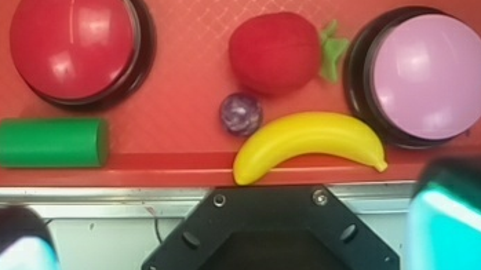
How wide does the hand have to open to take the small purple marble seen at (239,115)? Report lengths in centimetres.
~2.4 centimetres
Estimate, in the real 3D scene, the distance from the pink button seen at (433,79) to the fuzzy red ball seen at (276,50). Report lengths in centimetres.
~8.7 centimetres
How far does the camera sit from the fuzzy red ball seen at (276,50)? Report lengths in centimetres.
~24.3 centimetres
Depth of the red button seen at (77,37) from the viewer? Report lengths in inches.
~9.5 inches
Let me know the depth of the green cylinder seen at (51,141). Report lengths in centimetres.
~25.1 centimetres
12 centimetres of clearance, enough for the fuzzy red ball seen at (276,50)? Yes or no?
yes
